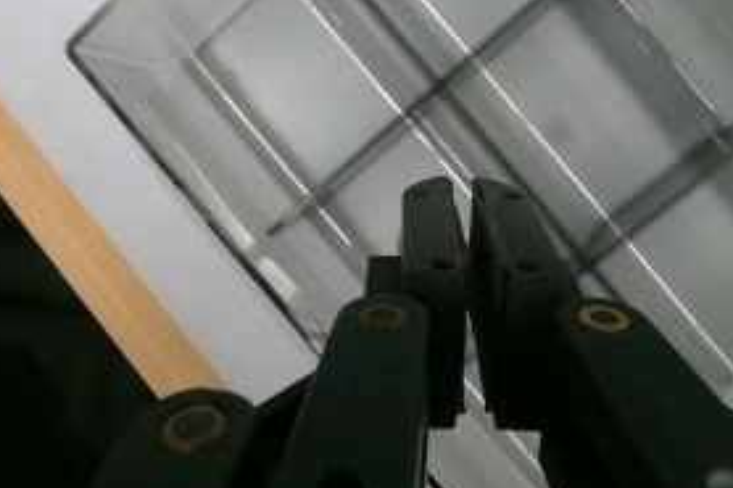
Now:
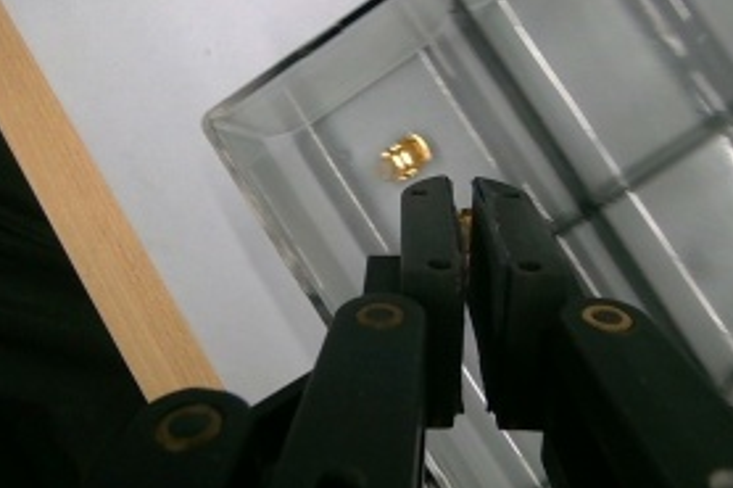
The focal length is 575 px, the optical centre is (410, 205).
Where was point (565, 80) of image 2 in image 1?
out of view
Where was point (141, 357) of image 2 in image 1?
[83, 288]
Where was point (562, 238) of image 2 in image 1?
[430, 123]
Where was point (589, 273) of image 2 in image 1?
[458, 152]
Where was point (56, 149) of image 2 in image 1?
out of view
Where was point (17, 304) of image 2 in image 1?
out of view
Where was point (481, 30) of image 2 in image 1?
out of view
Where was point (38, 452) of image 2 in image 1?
[17, 391]
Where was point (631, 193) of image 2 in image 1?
[487, 73]
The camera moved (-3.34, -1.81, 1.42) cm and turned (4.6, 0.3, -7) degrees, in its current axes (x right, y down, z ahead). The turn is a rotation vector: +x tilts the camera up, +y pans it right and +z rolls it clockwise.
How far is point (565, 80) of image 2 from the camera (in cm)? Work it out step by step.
Match in image 1: out of view, so can't triangulate
Depth by eye ≈ 15.1 cm
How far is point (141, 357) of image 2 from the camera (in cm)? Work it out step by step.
Match in image 1: (83, 288)
Lens distortion: small
Corrected for the turn = (83, 288) rotated by (-4.6, -0.3, 7) degrees = (64, 294)
Disparity in x = 64 - 141 = -77 px
Pixels from centre = 64 - 410 = -346 px
Depth = (focal length × move right - pixels from centre × move ahead) / disparity = (575 × (-3.34) - (-346) × 1.42) / (-77) = (-1920.5 - (-491.32)) / (-77) = -1429.18 / (-77) = 18.6 cm
